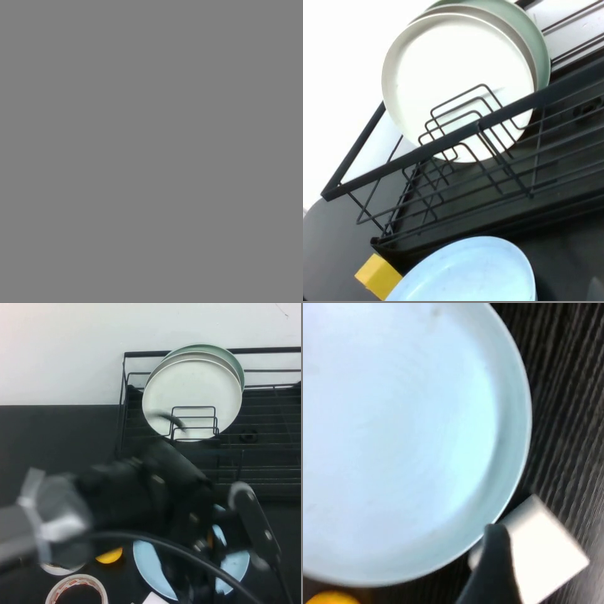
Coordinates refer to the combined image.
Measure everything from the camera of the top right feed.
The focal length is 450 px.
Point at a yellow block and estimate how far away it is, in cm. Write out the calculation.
Location: (377, 274)
Opposite edges: (368, 288), (389, 265)
Size in the image = √((389 − 368)² + (288 − 265)²) = 31 px
Actual size ≈ 3.6 cm
Depth = focal length × actual size / size in the image = 450 × 3.6 / 31 = 52.3 cm
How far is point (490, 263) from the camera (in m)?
0.452
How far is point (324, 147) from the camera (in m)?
0.877
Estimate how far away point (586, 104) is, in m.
0.549
